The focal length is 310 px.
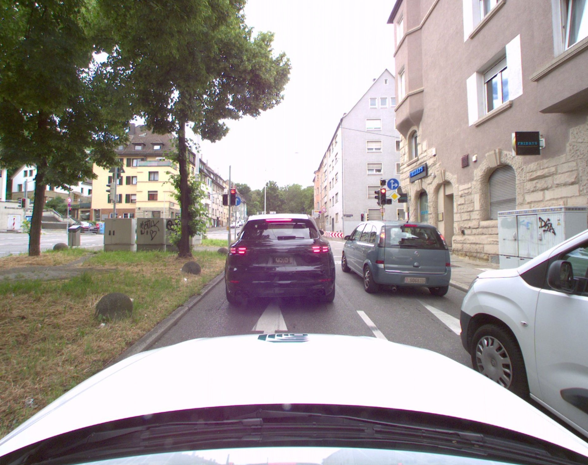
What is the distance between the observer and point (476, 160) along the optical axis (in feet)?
36.4

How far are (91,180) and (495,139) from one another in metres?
12.9

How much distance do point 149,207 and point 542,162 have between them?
47.3 meters

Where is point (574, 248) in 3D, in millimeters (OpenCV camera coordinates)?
(1949, 106, 2249)

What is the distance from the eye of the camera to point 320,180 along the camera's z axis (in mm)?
62794

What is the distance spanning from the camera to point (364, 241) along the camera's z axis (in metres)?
7.31

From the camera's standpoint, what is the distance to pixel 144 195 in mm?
45761

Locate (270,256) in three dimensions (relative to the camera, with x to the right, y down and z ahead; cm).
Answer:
(-40, 39, 504)

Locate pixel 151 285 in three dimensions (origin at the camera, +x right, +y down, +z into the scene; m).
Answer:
(-2.98, 1.08, 6.27)

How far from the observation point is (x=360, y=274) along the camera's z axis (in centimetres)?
751

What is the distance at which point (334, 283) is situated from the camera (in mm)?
5117

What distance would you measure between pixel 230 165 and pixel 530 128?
12.1 meters

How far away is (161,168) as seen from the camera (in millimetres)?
45904

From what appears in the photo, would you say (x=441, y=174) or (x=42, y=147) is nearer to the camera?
(x=42, y=147)

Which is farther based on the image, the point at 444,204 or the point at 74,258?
the point at 444,204

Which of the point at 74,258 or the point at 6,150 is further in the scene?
the point at 74,258

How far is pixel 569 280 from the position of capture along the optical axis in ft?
7.16

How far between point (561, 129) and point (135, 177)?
53.4 metres

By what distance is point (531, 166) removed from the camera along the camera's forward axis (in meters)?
8.70

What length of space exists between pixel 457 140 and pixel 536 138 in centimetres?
418

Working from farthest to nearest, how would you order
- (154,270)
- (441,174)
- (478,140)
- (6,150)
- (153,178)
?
1. (153,178)
2. (441,174)
3. (478,140)
4. (6,150)
5. (154,270)

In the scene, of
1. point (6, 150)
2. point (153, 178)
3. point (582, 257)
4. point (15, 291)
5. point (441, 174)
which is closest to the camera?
point (582, 257)

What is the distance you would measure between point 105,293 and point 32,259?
6164 mm
